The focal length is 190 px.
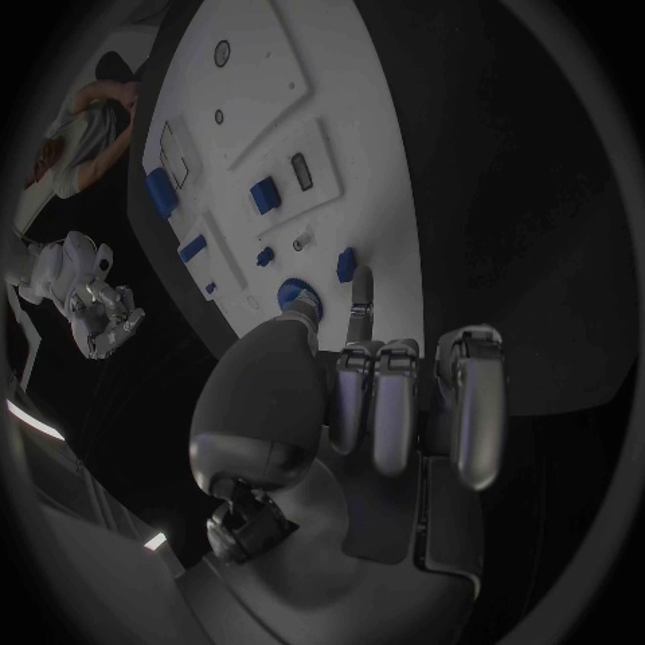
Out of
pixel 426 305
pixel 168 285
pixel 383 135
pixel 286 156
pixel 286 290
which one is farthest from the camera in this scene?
pixel 168 285

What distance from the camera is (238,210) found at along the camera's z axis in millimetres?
171

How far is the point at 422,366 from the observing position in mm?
213

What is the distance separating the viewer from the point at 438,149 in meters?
0.088

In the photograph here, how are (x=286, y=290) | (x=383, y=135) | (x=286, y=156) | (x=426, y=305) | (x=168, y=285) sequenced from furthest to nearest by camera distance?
(x=168, y=285), (x=286, y=290), (x=426, y=305), (x=286, y=156), (x=383, y=135)

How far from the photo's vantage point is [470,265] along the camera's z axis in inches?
4.81

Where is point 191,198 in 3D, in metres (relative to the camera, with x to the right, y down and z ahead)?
(-0.194, -0.145, 0.196)

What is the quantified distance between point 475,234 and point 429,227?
0.127ft

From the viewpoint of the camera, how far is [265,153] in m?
0.133

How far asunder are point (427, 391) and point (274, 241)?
263mm

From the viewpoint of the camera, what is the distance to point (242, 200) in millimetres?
162

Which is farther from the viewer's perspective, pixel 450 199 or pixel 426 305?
pixel 426 305

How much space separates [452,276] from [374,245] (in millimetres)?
74

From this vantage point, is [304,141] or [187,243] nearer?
[304,141]

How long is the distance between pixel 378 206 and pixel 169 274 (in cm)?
56.5

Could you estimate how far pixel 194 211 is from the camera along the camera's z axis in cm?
21.1

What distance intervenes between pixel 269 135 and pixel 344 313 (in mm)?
167

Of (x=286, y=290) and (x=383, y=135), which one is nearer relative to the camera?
(x=383, y=135)

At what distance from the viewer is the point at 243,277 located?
9.87 inches

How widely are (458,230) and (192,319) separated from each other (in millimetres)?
679

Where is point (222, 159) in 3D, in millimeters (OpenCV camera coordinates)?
(-105, -134, 139)

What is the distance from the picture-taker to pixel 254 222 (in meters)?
0.174

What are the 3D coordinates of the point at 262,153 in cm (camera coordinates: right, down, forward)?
(-5.7, -12.4, 13.2)
